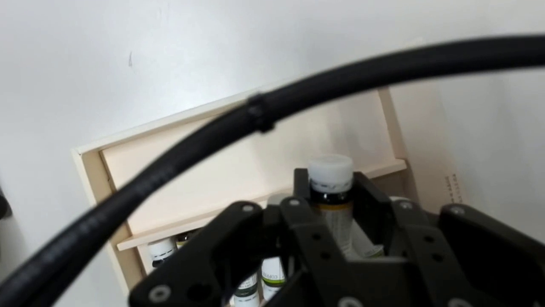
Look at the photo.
Q1. Tell me the distance between the camera and the spot at pixel (x=298, y=193). Use centimetres.
A1. 13.9 cm.

Q2. In this picture, how far from the camera is the tray at (x=96, y=174) (centimetres)?
A2. 26.6 cm.

Q3. Tell me the distance from the viewpoint to the spot at pixel (x=69, y=171). Use centimetres.
A3. 28.1 cm.

